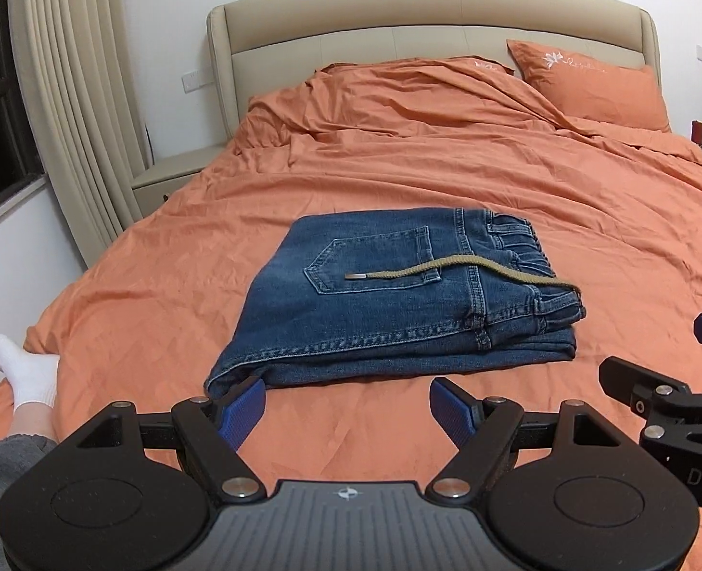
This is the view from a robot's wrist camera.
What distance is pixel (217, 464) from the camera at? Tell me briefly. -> The distance between the lens and pixel (217, 464) is 6.6 centimeters.
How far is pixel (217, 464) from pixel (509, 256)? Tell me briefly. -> A straight line from pixel (217, 464) to pixel (509, 256) would be 34.7 centimeters long.
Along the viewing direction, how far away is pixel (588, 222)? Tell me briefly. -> Looking through the camera, pixel (588, 222) is about 46.5 centimeters away.
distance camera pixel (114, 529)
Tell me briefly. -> The camera sees pixel (114, 529) at a depth of 4.0 centimeters.
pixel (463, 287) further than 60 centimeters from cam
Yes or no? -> no
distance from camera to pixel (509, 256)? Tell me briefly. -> Pixel (509, 256) is at a depth of 34.6 centimeters.
